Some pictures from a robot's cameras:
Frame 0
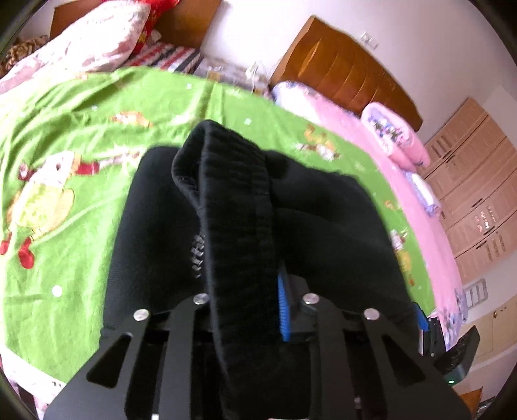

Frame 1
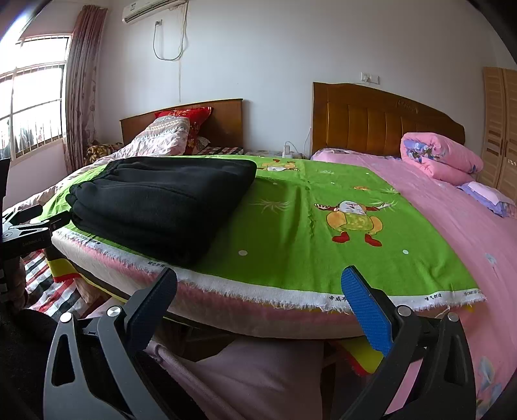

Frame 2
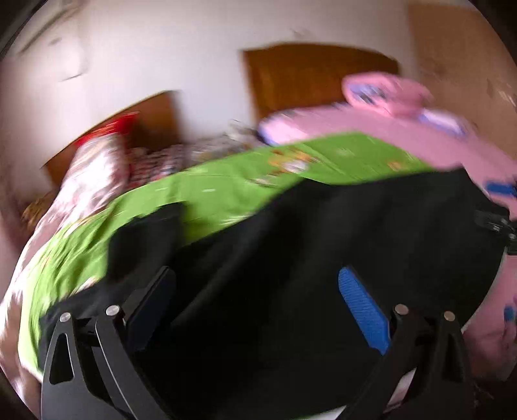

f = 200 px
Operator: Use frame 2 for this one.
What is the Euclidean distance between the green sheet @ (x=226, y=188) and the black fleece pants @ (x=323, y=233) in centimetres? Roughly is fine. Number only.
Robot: 23
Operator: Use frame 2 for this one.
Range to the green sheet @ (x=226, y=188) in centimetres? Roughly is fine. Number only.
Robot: 41
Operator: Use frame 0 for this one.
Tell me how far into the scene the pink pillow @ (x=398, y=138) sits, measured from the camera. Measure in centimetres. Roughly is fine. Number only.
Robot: 112
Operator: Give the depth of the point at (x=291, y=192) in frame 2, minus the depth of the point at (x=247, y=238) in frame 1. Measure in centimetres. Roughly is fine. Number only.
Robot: 6
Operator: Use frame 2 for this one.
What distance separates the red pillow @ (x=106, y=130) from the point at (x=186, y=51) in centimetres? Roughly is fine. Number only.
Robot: 82
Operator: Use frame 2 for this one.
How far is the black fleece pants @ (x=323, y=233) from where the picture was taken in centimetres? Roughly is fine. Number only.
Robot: 24
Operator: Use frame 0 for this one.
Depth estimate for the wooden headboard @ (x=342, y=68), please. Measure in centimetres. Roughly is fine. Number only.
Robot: 113
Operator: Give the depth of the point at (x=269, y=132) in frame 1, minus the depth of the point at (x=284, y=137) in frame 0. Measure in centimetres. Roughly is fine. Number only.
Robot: 131
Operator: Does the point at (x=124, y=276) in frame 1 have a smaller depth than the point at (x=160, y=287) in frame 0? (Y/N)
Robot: N.
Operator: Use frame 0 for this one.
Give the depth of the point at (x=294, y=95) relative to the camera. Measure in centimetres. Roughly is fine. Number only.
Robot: 104
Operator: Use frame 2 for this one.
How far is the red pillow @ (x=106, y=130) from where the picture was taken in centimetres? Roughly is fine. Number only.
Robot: 104
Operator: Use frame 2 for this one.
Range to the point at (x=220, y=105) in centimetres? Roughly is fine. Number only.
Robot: 139
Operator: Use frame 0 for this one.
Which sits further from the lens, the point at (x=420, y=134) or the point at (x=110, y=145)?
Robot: point at (x=420, y=134)
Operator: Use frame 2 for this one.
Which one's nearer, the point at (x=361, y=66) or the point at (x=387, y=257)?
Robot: point at (x=387, y=257)
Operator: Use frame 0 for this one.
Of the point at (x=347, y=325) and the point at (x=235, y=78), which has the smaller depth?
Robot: point at (x=347, y=325)
